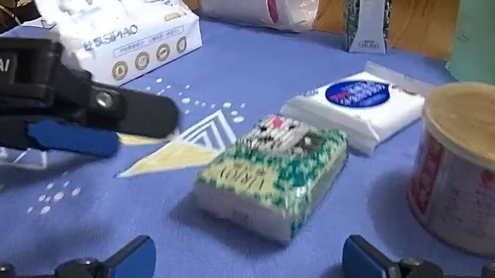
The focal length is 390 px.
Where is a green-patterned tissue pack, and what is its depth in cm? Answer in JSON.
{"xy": [271, 174], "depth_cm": 18.0}
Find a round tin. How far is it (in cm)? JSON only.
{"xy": [491, 166], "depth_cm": 13.4}
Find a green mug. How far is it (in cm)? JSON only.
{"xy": [493, 41], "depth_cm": 30.0}
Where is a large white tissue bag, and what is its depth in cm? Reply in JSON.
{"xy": [114, 21], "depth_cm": 31.3}
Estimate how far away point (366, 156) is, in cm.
22.6
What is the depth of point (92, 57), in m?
0.294
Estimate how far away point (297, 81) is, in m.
0.324
